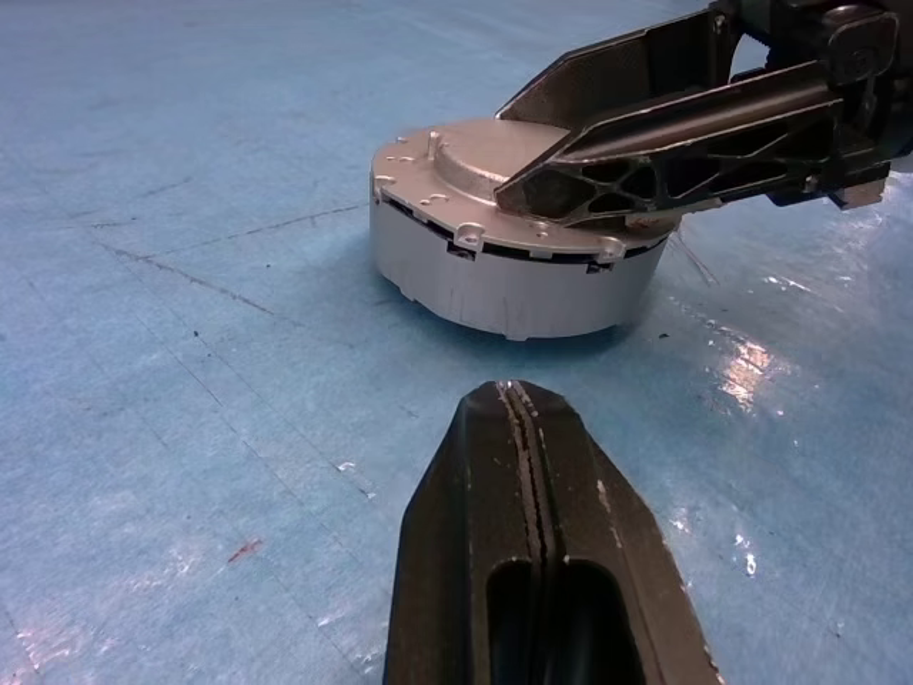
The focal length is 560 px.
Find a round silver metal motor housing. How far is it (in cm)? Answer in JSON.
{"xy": [495, 271], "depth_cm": 14.6}
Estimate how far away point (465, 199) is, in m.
0.154
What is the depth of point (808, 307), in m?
0.207
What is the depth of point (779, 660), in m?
0.114
